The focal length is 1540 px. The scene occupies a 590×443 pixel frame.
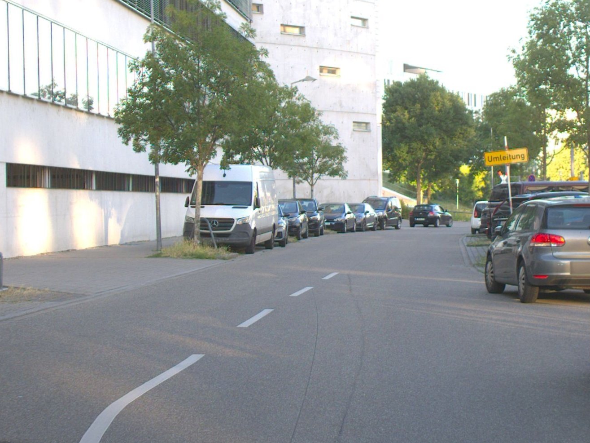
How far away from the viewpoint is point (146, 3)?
52.1 m

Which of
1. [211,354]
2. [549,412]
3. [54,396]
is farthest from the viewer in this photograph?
[211,354]

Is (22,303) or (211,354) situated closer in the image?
(211,354)

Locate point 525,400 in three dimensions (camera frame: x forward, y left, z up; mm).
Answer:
(11799, -1762, -1362)

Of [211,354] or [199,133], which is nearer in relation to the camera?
[211,354]

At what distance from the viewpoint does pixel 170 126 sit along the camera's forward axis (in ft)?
131

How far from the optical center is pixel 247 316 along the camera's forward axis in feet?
65.7

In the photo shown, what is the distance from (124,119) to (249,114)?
10904 mm

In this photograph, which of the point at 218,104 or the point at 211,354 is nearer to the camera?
the point at 211,354

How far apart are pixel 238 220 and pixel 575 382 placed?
2988 centimetres

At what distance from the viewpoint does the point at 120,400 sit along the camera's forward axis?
1164 centimetres

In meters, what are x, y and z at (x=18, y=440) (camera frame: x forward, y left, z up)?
(9.81, 1.77, -1.39)

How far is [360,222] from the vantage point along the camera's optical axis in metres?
74.0

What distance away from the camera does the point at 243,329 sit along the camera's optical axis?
59.5 ft

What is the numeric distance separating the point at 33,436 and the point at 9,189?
26.9m

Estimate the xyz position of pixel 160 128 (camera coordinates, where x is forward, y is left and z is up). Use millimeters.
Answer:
(39895, 3486, 2397)

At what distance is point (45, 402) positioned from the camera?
1163 centimetres

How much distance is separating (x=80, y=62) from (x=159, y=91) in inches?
132

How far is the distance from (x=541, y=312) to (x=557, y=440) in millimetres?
10954

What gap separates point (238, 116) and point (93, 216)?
24.6 feet

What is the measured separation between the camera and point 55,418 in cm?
1078

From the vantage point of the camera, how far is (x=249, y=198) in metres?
45.0

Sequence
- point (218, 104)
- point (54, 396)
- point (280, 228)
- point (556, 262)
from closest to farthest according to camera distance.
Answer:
point (54, 396)
point (556, 262)
point (218, 104)
point (280, 228)
